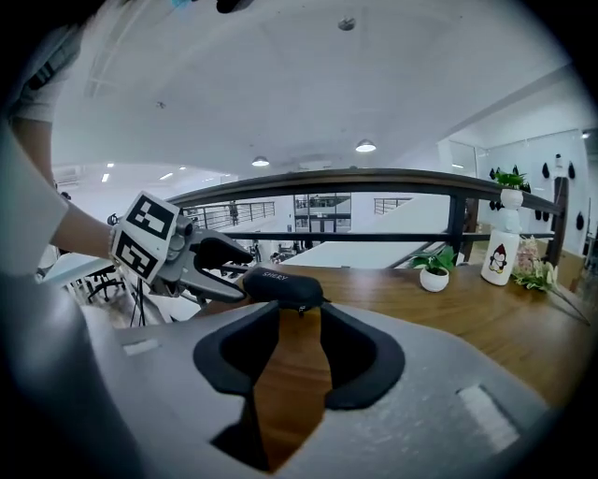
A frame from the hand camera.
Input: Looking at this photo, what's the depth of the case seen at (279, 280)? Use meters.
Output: 0.240
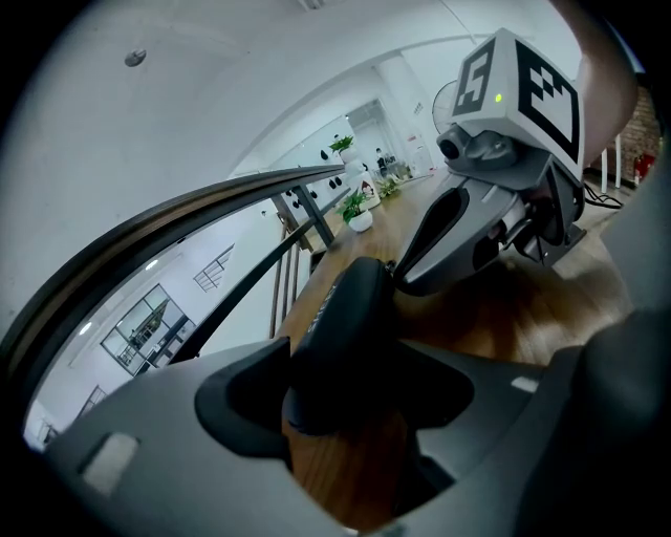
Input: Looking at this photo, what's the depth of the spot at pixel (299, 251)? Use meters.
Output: 2.718
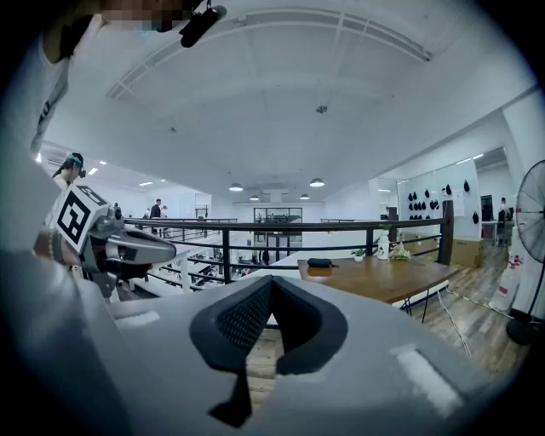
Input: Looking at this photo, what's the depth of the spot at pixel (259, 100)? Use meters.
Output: 1.805
